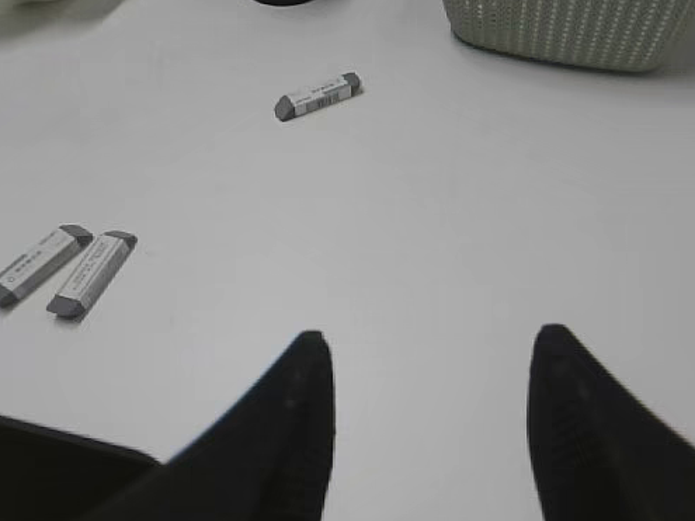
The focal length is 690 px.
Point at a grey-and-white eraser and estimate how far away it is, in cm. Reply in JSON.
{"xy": [41, 261], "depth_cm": 39.0}
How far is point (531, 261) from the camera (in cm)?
41.6
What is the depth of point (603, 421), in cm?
8.7
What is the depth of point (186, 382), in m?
0.36
